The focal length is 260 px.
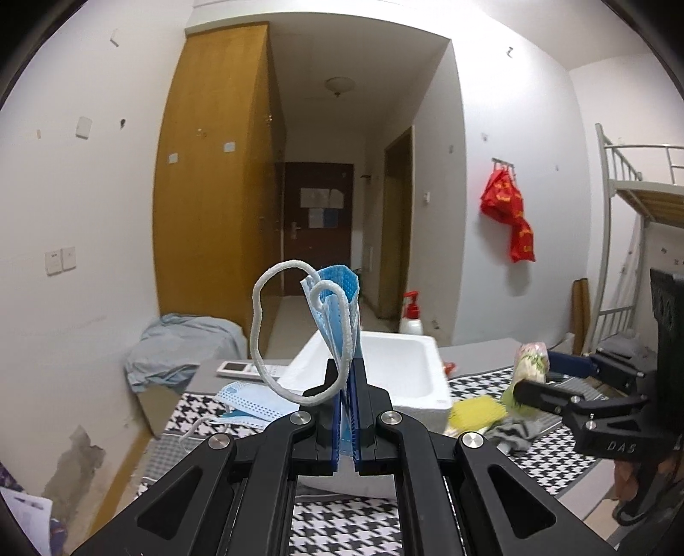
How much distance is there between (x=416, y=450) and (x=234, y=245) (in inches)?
56.50

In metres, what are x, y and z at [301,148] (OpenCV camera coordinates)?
(-0.633, -2.219, 3.434)

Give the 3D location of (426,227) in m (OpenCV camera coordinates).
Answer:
(0.627, -0.533, 1.895)

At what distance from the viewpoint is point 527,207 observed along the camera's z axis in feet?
4.616

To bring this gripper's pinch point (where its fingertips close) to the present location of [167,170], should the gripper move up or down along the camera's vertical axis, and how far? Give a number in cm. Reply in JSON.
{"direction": "up", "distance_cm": 76.1}

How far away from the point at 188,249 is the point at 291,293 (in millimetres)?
2688

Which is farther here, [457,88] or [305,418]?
[457,88]

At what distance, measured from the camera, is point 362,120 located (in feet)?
9.608

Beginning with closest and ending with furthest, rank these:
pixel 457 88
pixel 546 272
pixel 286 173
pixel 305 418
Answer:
pixel 305 418 → pixel 457 88 → pixel 546 272 → pixel 286 173

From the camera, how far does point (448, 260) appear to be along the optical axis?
1599 millimetres

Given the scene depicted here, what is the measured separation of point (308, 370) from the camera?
0.942 ft

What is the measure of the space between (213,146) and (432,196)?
4.901 feet

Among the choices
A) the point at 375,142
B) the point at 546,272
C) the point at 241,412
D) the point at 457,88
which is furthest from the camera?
the point at 375,142

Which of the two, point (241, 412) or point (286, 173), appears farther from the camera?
point (286, 173)

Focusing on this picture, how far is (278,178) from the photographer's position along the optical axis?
287.5cm

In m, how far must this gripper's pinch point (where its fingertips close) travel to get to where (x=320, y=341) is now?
0.226

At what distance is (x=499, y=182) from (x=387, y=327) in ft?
6.384

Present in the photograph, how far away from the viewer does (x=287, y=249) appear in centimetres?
379.9

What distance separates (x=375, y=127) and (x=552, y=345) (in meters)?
3.280

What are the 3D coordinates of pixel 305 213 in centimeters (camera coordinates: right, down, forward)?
(-56.7, -122.9, 370.1)

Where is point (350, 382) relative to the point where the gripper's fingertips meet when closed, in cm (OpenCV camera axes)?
(0.3, 0.0, -2.8)

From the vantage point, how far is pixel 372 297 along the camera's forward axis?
11.157 ft

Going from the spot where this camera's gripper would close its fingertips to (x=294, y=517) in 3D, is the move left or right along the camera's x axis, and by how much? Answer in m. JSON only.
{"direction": "left", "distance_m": 0.057}

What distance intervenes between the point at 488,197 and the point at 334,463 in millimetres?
1583

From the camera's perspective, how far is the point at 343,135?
345.5 centimetres

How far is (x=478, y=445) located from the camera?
62 millimetres

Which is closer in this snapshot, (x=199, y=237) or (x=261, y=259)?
(x=199, y=237)
